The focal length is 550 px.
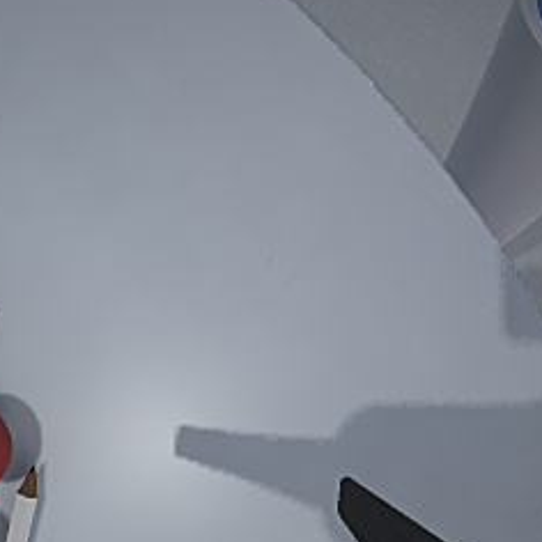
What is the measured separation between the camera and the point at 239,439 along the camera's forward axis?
214mm

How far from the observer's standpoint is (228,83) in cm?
24.5

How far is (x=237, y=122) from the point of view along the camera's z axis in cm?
24.1

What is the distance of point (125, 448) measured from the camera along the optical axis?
21.7cm

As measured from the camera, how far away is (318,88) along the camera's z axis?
0.787 feet

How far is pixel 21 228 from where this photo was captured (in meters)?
0.24

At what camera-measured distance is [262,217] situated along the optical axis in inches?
9.09

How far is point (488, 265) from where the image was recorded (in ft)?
0.71

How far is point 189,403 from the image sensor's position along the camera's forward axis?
21.9 centimetres
